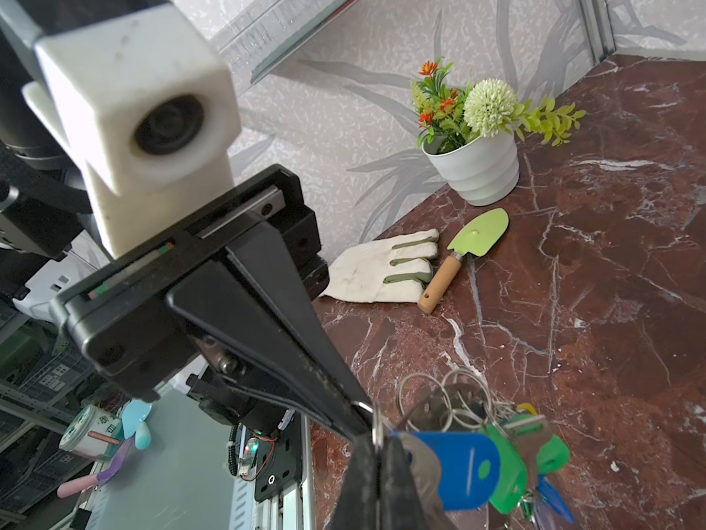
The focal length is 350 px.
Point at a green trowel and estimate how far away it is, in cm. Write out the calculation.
Location: (482, 232)
Edges: (419, 299), (503, 209)
Span in pixels = sqrt((503 - 419)^2 + (299 - 209)^2) = 123 px
True span ≈ 18.2 cm
Depth = focal length * true span / span in pixels = 350 * 18.2 / 123 = 51.8 cm
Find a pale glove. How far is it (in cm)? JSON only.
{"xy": [384, 269], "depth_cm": 58.5}
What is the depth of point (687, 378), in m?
0.28
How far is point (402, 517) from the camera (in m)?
0.07
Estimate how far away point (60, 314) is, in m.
0.12
